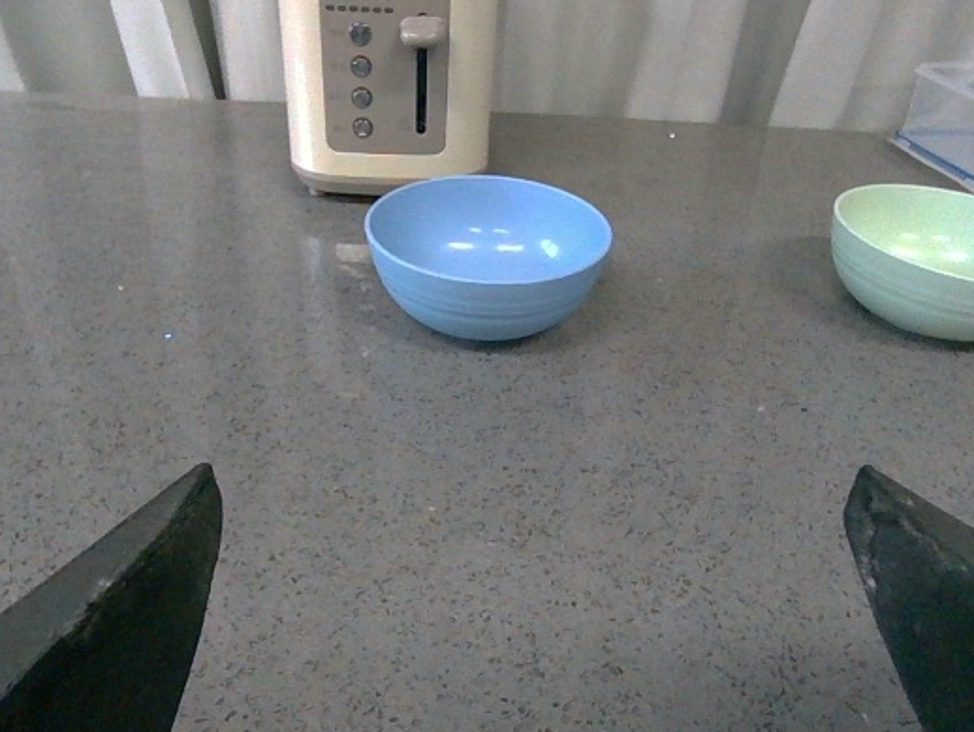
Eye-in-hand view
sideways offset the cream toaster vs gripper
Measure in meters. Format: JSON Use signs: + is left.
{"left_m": 0.052}
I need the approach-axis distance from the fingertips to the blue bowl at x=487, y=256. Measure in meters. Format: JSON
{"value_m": 0.360}
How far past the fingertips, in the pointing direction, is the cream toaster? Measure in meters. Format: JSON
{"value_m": 0.445}
